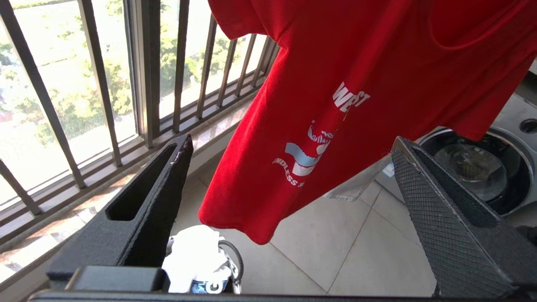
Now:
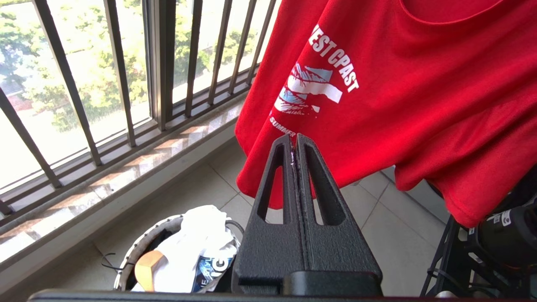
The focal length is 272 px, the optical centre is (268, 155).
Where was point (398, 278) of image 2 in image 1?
[396, 286]
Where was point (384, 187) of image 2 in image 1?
[377, 194]
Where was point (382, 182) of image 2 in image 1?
[375, 189]
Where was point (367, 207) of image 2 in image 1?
[362, 215]
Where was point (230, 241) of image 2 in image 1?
[224, 262]
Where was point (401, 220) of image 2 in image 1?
[396, 226]
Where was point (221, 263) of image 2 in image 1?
[215, 287]
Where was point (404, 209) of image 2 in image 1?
[399, 215]
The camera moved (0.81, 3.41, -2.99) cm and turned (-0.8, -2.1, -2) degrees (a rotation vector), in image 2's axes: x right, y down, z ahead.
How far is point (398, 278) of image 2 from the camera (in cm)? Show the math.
In image 1: (396, 286)
Lens distortion: small
Without the rotation = (396, 286) rotated by (0.8, 2.1, 2) degrees = (403, 288)
Disparity in y = 288 − 278 = 10 px
Pixels from centre = 288 − 155 = 133 px
Depth = (focal length × move down − pixels from centre × move ahead) ÷ disparity = (272 × 3.41 − 133 × (-2.99)) ÷ 10 = (927.52 − (-397.67)) ÷ 10 = 1325.19 ÷ 10 = 132.5 cm
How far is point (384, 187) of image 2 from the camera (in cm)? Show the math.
In image 1: (377, 194)
Lens distortion: small
Without the rotation = (377, 194) rotated by (0.8, 2.1, 2) degrees = (387, 195)
Disparity in y = 195 − 187 = 8 px, too small to triangulate
Depth ≈ 161.7 cm
